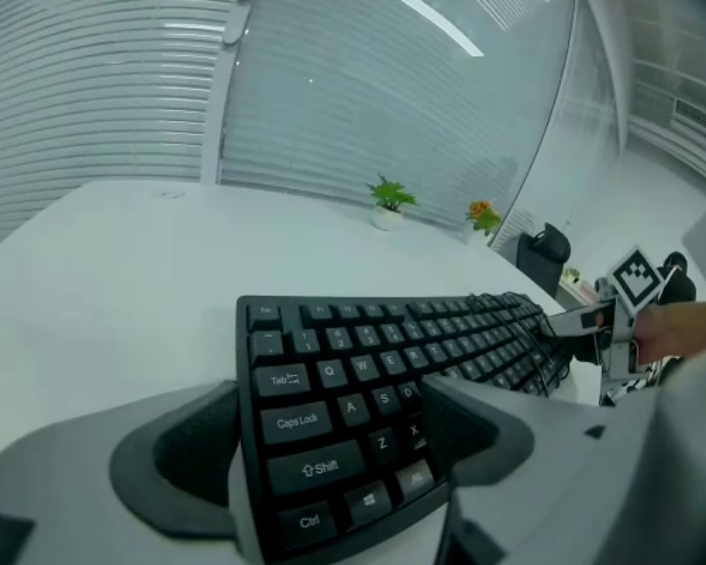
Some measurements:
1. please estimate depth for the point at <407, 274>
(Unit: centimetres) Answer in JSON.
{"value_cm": 35.7}
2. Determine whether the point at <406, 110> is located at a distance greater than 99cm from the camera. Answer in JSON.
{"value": false}
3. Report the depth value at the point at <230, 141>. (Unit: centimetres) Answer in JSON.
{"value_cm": 33.0}
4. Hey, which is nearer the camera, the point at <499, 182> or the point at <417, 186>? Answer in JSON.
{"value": "point at <417, 186>"}
